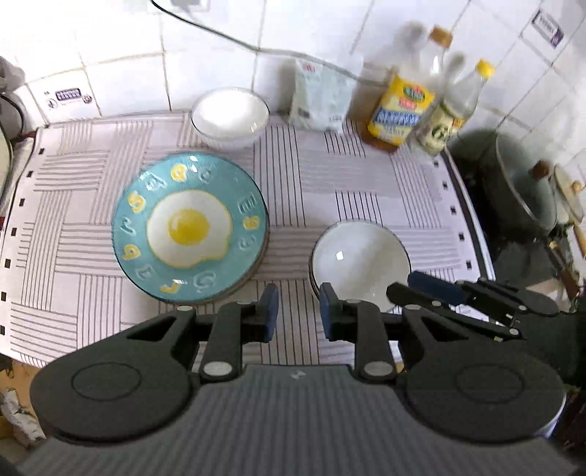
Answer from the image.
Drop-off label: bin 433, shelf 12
(1) From the camera, how far is point [190, 25]?
Solution: 11.8 in
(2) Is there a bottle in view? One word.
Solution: Yes
(3) Is the spot @ [361, 258] nearer than 30 in to the camera or not? True or false?
Solution: True
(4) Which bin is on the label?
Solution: Bin 433
(5) Are the camera and point [255, 105] separated by more than 10 in? True or false?
Solution: True
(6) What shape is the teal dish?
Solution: The teal dish is round.
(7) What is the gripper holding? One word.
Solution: Nothing
